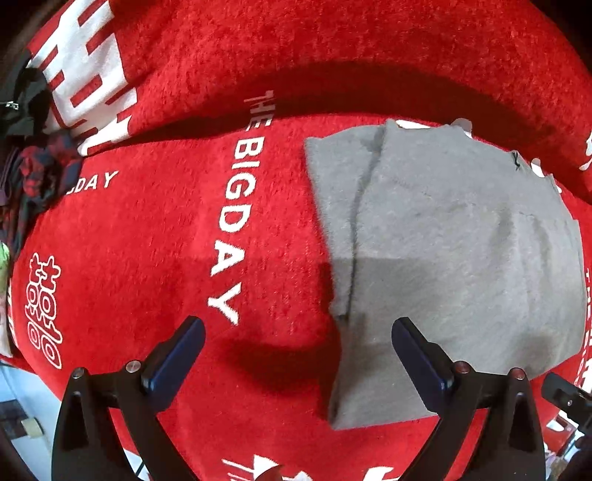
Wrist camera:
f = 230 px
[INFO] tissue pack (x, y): Tissue pack not found
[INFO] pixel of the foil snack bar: Foil snack bar not found
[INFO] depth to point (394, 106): 208 mm
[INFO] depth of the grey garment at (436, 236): 176 mm
